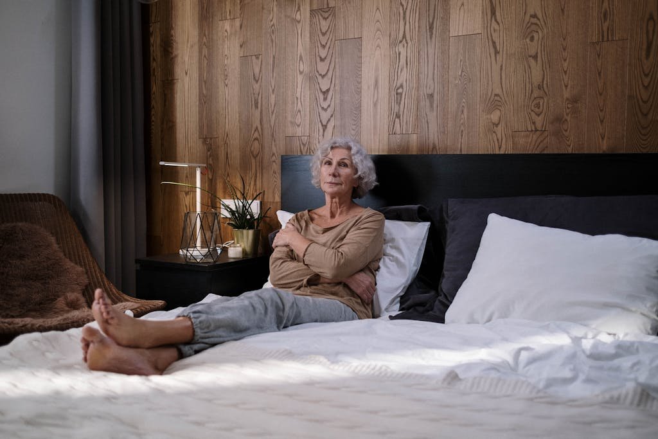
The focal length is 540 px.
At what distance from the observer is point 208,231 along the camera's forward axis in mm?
2746

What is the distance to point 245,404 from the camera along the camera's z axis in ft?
3.52

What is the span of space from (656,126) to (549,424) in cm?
167

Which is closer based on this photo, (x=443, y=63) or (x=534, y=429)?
(x=534, y=429)

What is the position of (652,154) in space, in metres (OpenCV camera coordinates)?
(1.26, -0.25, 2.09)

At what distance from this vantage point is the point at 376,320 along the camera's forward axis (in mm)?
1837

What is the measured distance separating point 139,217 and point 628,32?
2.75m

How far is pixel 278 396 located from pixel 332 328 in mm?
601

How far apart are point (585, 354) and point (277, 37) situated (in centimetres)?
234

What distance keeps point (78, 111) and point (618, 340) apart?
279cm

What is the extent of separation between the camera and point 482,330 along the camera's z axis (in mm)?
1594

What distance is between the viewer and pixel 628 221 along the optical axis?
1.86m

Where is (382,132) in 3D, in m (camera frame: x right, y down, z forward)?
(0.27, -0.44, 2.72)

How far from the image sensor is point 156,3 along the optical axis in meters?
3.38

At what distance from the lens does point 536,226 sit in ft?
6.16

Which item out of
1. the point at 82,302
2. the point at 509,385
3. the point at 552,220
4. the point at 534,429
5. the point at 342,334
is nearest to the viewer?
the point at 534,429

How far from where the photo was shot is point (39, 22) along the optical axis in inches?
115

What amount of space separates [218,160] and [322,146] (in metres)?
0.99

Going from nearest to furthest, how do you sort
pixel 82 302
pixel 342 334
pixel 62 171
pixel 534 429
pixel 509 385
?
pixel 534 429
pixel 509 385
pixel 342 334
pixel 82 302
pixel 62 171

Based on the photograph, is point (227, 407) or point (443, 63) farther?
point (443, 63)

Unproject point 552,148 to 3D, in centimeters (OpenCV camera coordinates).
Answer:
(97, -31, 234)

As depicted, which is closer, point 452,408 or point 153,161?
point 452,408

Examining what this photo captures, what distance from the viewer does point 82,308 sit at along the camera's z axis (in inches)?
97.7
